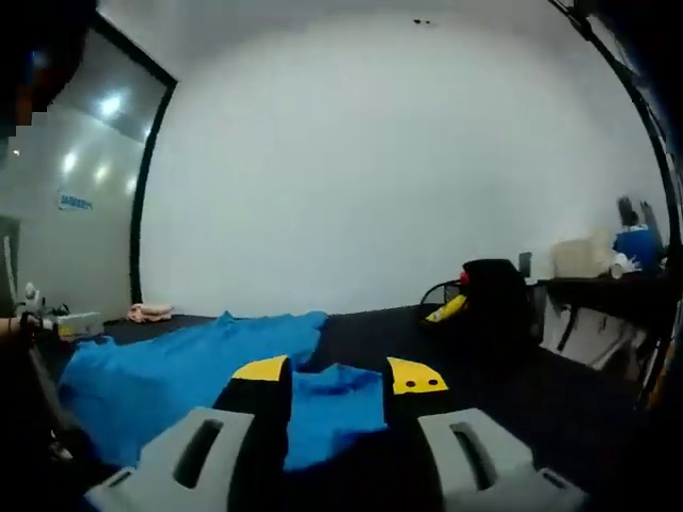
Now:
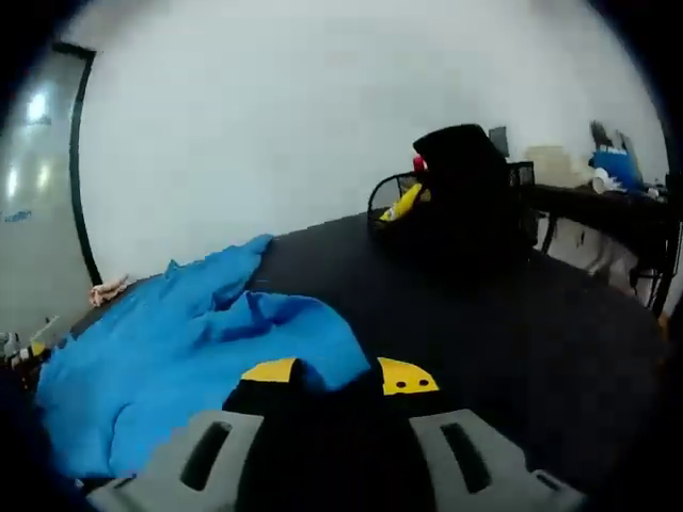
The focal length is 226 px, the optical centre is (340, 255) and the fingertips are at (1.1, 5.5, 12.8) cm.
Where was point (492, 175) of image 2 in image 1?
[512, 294]
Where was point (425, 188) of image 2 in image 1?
[467, 300]
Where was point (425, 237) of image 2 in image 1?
[460, 336]
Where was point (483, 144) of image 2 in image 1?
[509, 272]
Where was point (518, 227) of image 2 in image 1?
[529, 331]
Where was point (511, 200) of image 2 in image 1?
[523, 311]
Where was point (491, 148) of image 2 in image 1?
[516, 274]
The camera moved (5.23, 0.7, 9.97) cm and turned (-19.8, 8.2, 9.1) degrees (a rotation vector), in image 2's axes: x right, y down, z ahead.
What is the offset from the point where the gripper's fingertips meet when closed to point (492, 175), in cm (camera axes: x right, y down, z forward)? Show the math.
In image 1: (512, 294)
Lens distortion: too large to triangulate
Depth by eye ≈ 16.3 cm
Right of the camera ≈ 13.9 cm
Down from the camera ≈ -7.3 cm
Offset = (right, down, depth) - fingertips = (13.9, -7.3, 16.3) - (1.1, 5.5, 12.8) = (12.8, -12.8, 3.5) cm
Would the fingertips close on that exact spot? no
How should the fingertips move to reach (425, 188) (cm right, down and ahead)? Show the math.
In image 1: (467, 300)
Lens distortion: too large to triangulate
Depth by eye ≈ 26.0 cm
Right of the camera ≈ 10.6 cm
Down from the camera ≈ -8.4 cm
Offset = (right, down, depth) - fingertips = (10.6, -8.4, 26.0) - (1.1, 5.5, 12.8) = (9.5, -13.9, 13.2) cm
Would the fingertips close on that exact spot? no
